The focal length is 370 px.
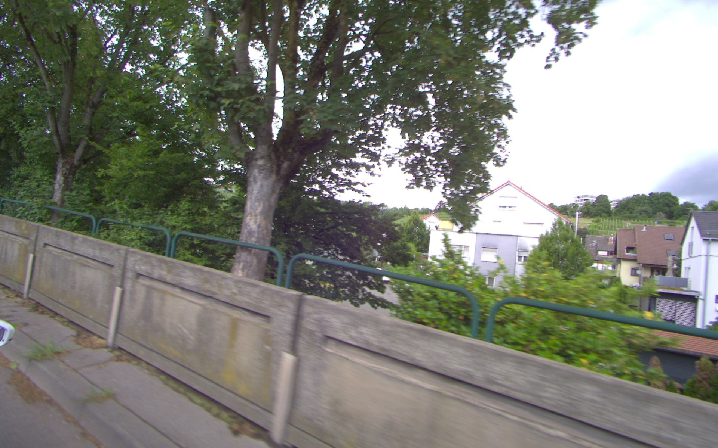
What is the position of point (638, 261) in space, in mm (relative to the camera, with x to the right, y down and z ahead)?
(42025, 4014, 55726)

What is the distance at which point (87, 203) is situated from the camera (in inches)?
477

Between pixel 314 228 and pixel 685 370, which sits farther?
pixel 685 370

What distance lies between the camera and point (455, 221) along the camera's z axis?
232 inches

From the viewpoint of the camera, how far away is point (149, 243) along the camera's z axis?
26.6 ft

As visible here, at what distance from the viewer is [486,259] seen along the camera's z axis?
3818cm

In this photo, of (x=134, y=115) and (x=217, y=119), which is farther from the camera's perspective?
(x=134, y=115)

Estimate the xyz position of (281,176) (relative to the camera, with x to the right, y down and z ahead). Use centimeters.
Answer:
(-144, -102, 674)

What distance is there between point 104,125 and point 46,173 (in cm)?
296

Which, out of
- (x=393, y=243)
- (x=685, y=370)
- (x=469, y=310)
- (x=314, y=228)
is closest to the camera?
(x=469, y=310)

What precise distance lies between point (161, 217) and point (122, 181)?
1225 mm

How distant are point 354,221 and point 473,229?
412 cm

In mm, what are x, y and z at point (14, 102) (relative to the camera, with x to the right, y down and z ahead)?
(-12016, -4414, 12823)

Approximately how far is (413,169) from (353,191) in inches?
92.8

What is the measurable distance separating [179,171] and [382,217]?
5.64m

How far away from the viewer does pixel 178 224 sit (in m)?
8.52

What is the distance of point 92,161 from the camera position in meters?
11.5

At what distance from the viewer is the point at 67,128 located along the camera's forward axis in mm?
10630

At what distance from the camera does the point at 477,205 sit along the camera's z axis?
6.40 meters

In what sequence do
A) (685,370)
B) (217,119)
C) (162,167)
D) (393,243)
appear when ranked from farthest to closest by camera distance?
(685,370), (393,243), (162,167), (217,119)

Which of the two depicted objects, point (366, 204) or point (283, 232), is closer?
point (283, 232)

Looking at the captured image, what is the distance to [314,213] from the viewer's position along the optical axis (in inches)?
460

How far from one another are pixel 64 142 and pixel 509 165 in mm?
12431
